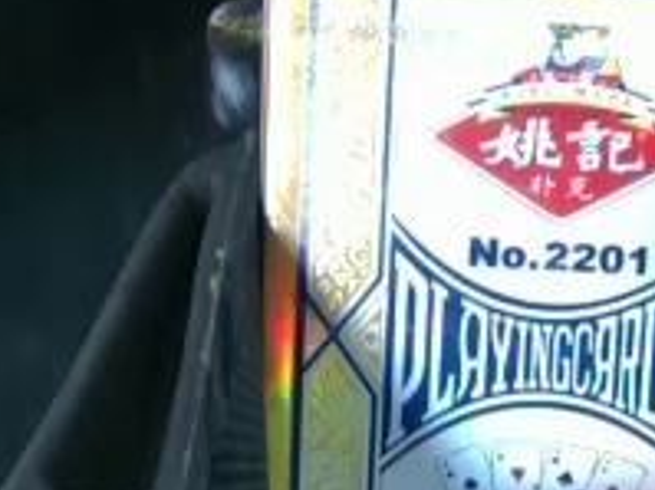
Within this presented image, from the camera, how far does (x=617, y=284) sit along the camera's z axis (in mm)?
95

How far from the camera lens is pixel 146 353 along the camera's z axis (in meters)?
0.091

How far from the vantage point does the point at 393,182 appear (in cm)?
9.7

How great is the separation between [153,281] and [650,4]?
0.166 ft

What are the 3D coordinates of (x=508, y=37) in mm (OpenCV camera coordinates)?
(17, -19, 94)

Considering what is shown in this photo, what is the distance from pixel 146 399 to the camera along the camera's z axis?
89 millimetres

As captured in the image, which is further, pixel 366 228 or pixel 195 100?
pixel 195 100

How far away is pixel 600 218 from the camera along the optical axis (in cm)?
9.5

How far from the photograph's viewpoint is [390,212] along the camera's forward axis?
0.321ft

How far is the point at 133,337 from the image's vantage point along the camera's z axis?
0.300ft

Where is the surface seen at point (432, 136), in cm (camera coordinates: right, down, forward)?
(1.0, -1.0, 9.6)

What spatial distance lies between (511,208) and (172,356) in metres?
0.032

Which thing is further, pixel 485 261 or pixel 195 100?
pixel 195 100

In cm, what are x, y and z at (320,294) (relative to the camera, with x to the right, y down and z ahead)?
(0.0, 0.4, 10.0)

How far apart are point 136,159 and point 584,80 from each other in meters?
0.051

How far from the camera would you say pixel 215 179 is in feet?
0.335

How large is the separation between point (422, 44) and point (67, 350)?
5.5 centimetres

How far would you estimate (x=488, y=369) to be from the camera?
9.8 centimetres
